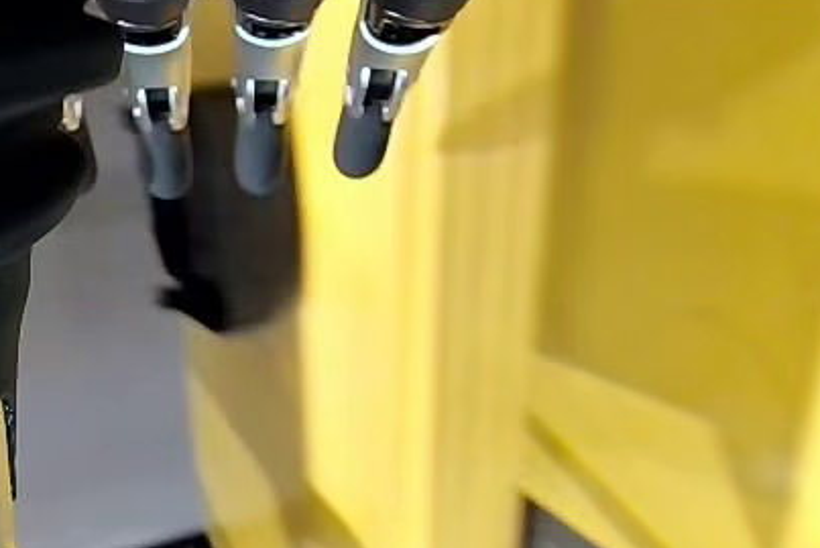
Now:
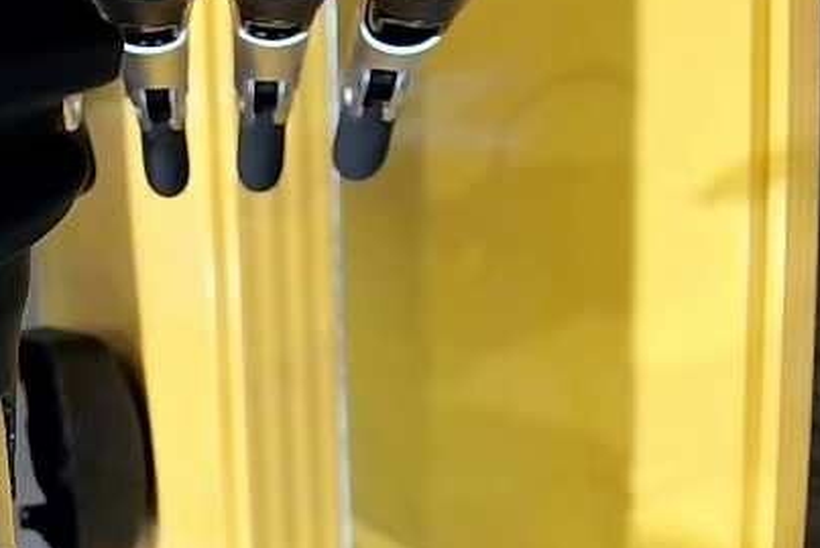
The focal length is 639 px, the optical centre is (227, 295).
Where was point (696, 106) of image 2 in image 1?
out of view
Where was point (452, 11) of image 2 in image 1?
on the gripper
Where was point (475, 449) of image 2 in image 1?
[648, 254]
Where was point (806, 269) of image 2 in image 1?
out of view
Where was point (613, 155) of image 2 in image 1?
out of view
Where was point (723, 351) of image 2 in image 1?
out of view
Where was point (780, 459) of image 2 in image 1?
out of view
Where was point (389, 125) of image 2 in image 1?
on the gripper
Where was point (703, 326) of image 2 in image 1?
out of view
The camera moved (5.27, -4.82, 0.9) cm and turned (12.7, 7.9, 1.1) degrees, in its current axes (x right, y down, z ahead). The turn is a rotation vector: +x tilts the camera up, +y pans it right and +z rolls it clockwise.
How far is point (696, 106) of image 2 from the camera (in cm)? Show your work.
Match in image 1: out of view, so can't triangulate
Estimated depth ≈ 36.1 cm
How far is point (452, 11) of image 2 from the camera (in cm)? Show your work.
Match in image 1: it moves with the camera, so can't triangulate
Estimated depth ≈ 10.6 cm
